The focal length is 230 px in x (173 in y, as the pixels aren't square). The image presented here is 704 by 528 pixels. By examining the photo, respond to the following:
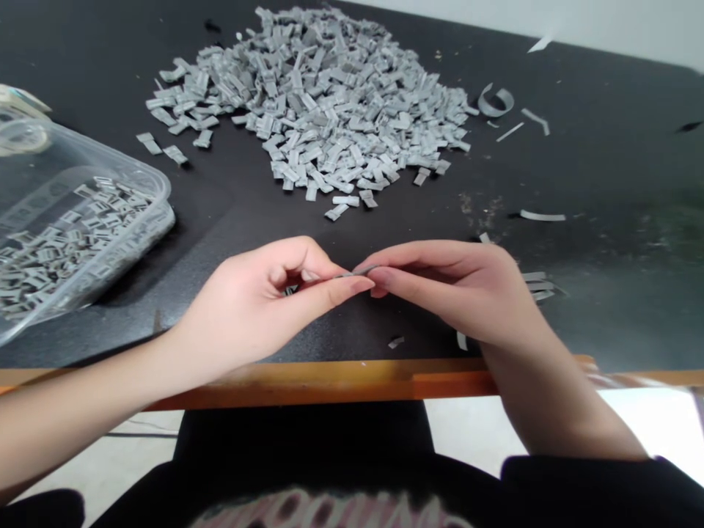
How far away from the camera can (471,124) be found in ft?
0.960

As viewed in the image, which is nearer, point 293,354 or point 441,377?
point 293,354

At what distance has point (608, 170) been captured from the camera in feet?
1.074

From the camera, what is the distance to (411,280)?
129mm

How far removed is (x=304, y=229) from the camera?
0.219 metres

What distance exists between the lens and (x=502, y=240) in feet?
0.894

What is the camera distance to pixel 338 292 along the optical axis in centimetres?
12.1

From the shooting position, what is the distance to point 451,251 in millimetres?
133

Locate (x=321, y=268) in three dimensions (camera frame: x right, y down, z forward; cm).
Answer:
(-1.7, 0.3, 12.7)

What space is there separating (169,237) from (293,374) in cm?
19.7

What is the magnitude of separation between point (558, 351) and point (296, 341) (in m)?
0.184

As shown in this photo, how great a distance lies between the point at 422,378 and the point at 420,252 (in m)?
0.175

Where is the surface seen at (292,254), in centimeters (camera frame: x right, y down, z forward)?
(-3.1, -0.7, 11.5)

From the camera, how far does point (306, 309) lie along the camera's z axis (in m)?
0.113

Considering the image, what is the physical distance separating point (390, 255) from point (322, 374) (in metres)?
0.157

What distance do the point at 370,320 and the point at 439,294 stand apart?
109 mm

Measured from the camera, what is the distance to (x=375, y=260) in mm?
138

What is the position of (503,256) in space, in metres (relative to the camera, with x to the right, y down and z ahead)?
(0.083, -0.005, 0.137)

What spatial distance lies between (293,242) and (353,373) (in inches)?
6.81
